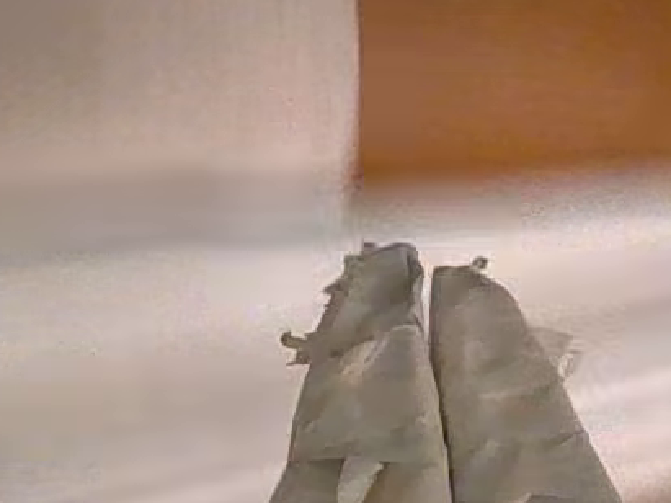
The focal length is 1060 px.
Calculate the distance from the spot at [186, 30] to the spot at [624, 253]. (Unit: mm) Just about 293 millimetres.
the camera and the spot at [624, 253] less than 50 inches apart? yes
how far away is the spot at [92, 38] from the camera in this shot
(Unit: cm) Its depth is about 35.4 centimetres.
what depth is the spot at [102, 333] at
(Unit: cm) Somewhere near 44.4 centimetres.
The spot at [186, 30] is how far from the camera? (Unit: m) Its depth is about 0.370 metres.
